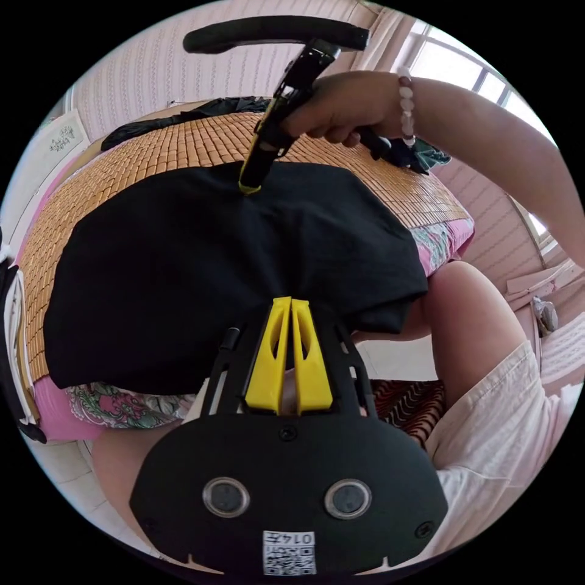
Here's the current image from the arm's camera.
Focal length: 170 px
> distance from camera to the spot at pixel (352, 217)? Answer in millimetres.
~249 mm
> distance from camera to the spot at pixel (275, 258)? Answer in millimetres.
~197 mm
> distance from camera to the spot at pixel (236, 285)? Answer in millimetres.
~171 mm
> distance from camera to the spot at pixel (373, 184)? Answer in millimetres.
~385 mm
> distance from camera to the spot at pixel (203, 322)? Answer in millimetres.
~149 mm
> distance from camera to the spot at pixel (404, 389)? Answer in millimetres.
~309 mm
